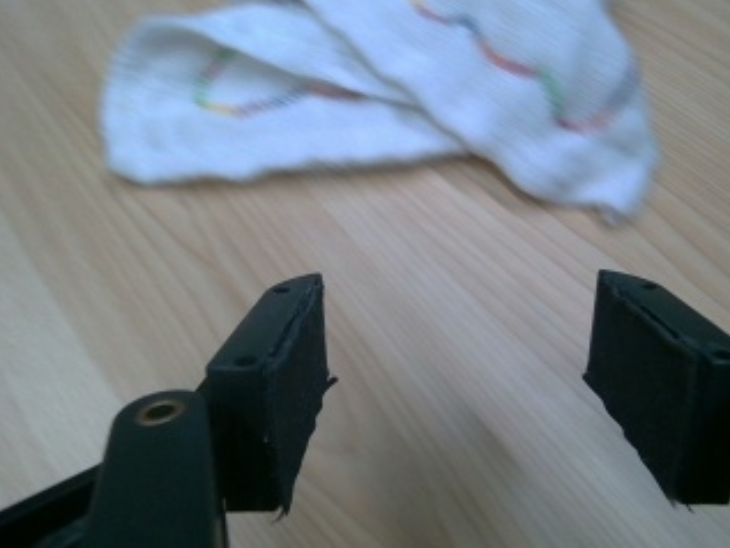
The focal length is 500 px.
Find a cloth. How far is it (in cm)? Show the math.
Pixel: (392, 88)
Edge pixels: (108, 69), (647, 111)
Size in the image = √((647 - 108)² + (111 - 69)²) = 541 px
True size ≈ 19.4 cm
Depth = focal length × true size / size in the image = 500 × 19.4 / 541 = 17.9 cm
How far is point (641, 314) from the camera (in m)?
0.081
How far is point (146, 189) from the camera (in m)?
0.156
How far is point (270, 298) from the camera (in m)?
0.090
